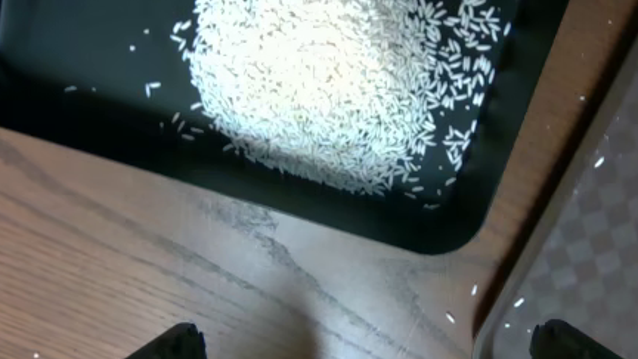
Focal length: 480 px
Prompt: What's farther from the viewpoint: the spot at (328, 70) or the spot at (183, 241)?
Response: spot at (183, 241)

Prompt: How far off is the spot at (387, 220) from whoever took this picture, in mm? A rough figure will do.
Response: 249

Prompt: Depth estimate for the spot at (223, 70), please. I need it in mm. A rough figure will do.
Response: 249

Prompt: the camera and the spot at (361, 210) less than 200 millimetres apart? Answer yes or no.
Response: no

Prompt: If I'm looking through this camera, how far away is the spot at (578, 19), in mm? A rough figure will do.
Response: 226

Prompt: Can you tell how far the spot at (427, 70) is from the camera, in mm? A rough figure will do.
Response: 238

